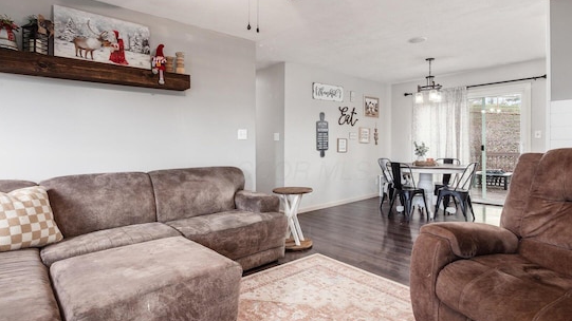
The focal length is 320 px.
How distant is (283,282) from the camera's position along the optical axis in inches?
100

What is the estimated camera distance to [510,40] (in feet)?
13.1

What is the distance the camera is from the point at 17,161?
8.74 feet

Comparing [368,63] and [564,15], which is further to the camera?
[368,63]

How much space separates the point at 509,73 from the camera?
5248 millimetres

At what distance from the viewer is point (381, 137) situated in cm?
697

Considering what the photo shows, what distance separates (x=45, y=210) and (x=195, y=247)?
1132 millimetres

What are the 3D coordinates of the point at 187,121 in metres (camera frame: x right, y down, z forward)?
(-1.08, -0.42, 3.58)

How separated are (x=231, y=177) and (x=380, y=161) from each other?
9.58ft

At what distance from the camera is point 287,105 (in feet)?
17.0

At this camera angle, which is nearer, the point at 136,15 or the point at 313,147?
the point at 136,15

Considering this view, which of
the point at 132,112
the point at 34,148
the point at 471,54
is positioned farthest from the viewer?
the point at 471,54

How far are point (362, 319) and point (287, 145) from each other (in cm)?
353

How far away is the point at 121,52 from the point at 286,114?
2623 millimetres

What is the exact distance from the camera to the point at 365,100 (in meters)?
6.51

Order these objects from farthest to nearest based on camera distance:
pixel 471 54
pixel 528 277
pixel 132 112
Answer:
pixel 471 54
pixel 132 112
pixel 528 277

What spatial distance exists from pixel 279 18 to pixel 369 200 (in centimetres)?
424

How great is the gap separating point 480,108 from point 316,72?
3207 millimetres

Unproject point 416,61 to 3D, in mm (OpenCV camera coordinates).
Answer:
(2132, -1610, 5097)

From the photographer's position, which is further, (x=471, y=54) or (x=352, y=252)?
(x=471, y=54)

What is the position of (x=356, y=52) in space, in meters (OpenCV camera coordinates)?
(1.04, -1.57, 4.58)

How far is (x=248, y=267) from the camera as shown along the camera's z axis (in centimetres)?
282

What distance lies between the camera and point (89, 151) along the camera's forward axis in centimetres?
298
